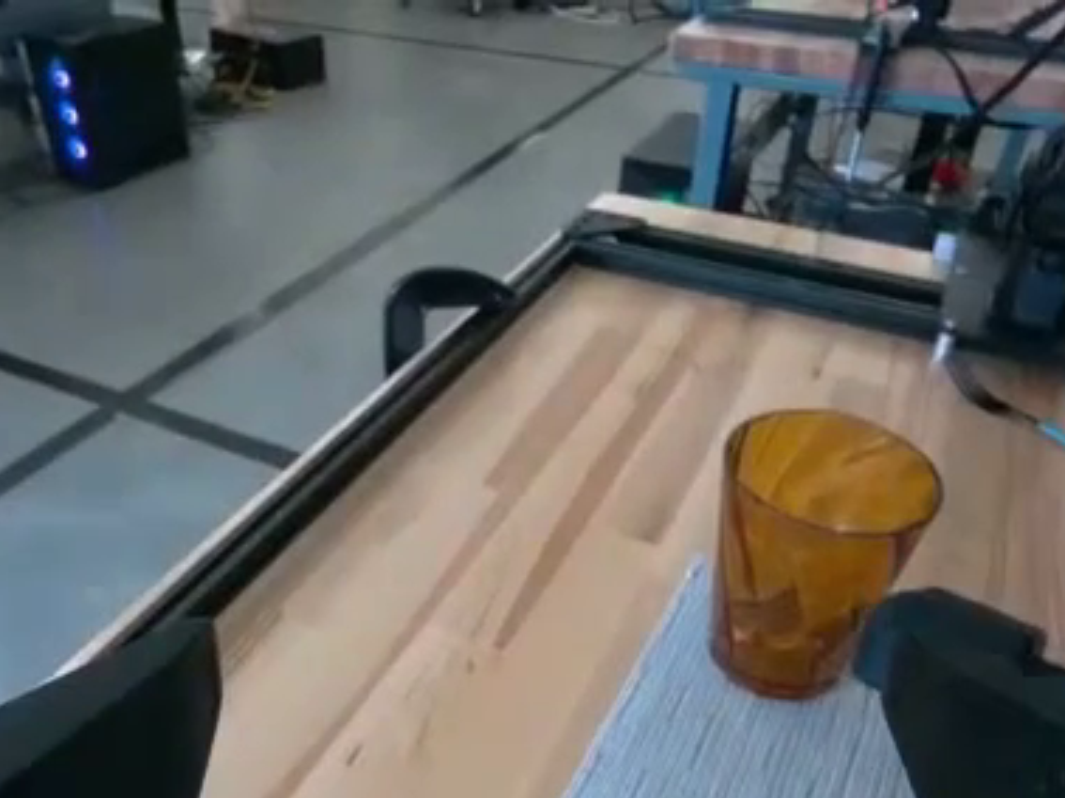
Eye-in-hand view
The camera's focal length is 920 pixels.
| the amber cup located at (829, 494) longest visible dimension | 5.3 inches |
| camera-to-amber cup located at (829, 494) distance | 17.3 inches |
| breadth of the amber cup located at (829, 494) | 3.0 inches |
